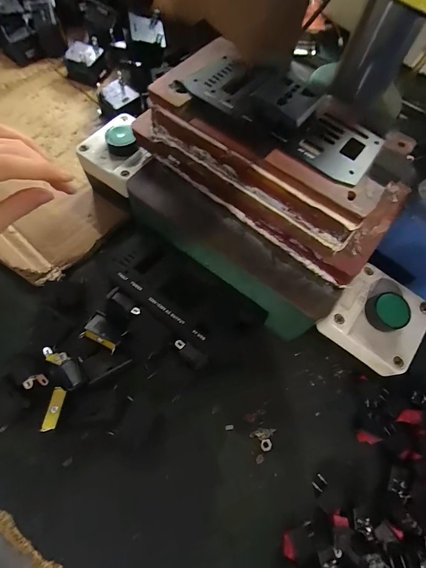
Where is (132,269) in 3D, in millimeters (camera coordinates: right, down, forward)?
(-70, -12, 261)

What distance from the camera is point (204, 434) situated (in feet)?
0.78

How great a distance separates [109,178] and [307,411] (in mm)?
268

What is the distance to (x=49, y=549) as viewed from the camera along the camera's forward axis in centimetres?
20.2

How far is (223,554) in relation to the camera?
0.670 ft

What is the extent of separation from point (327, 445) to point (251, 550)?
9.4 cm

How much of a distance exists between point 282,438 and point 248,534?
0.07 meters

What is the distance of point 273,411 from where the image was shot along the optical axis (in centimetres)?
24.8

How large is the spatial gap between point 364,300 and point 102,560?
265 millimetres

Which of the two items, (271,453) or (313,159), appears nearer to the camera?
(313,159)

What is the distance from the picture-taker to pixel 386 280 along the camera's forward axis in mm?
238

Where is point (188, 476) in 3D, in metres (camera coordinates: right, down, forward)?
(-0.019, 0.150, 0.226)

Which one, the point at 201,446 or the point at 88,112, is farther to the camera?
the point at 88,112

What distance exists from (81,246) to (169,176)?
0.362 feet

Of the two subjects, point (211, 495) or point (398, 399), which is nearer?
point (211, 495)

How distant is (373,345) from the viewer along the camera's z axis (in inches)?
8.63

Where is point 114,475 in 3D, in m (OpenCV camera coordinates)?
(-0.074, 0.145, 0.220)

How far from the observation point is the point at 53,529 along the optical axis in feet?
0.68

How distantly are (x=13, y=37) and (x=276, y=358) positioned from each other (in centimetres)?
45.2

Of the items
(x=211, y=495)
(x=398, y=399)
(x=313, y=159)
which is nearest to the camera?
(x=313, y=159)

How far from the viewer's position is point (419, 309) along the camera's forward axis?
231 mm

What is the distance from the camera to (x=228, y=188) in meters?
0.24

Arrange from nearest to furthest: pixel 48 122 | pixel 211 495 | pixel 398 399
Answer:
pixel 211 495 → pixel 398 399 → pixel 48 122
